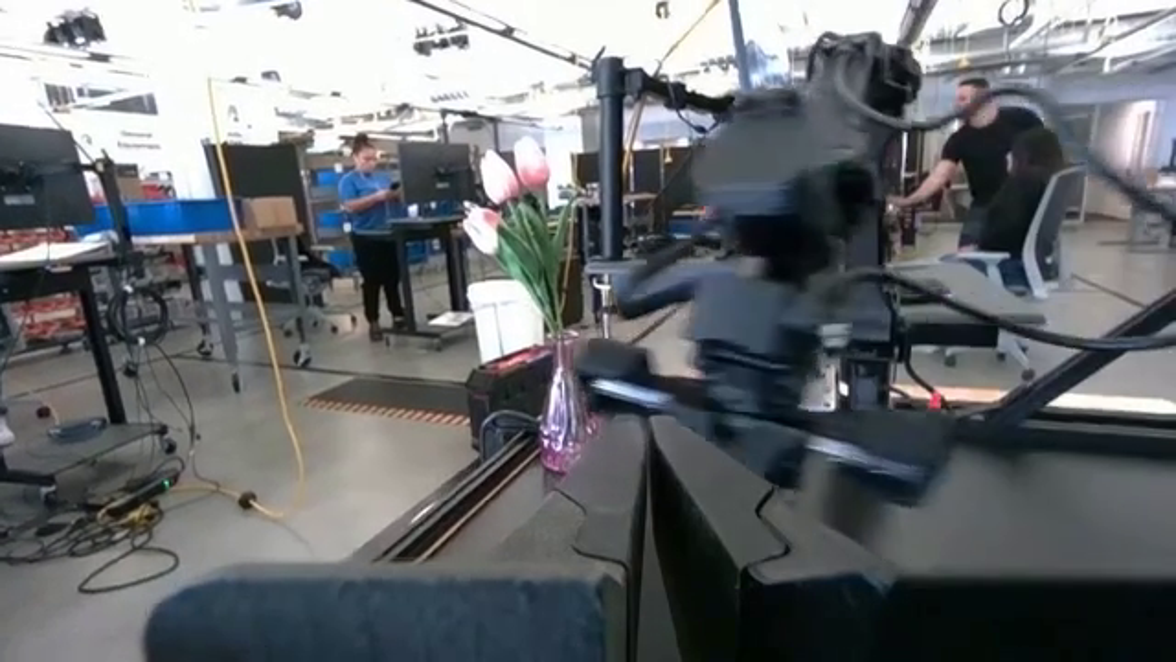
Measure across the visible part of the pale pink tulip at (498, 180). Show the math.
Physical size ≈ 5.3 cm
Edge pixels: (485, 152), (508, 199)
Size in the image = √((508 − 485)² + (199 − 152)²) = 52 px
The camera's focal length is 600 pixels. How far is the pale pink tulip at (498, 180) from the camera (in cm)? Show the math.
Depth = focal length × physical size / size in the image = 600 × 5.3 / 52 = 61.2 cm
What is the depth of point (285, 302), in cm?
416.2
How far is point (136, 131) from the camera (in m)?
5.208
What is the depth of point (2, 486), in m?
2.509
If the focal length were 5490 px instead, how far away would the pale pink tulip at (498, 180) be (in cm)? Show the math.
Depth = focal length × physical size / size in the image = 5490 × 5.3 / 52 = 559.6 cm
